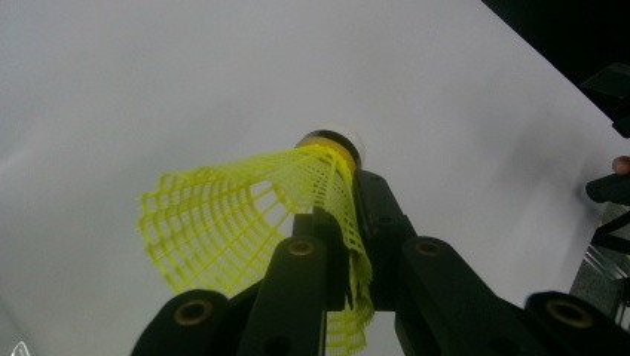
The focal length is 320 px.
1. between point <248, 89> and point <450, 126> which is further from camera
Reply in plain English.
In terms of distance to the camera, between point <248, 89> and point <450, 126> the larger belongs to point <450, 126>.
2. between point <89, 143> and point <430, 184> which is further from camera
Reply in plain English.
In terms of distance to the camera, between point <89, 143> and point <430, 184> the larger belongs to point <430, 184>.
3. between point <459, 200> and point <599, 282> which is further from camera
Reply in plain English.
In terms of distance to the camera, between point <459, 200> and point <599, 282> the larger belongs to point <599, 282>.
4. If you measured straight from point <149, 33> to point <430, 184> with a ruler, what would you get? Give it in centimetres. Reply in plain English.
In the real scene, point <149, 33> and point <430, 184> are separated by 27.4 cm, point to point.
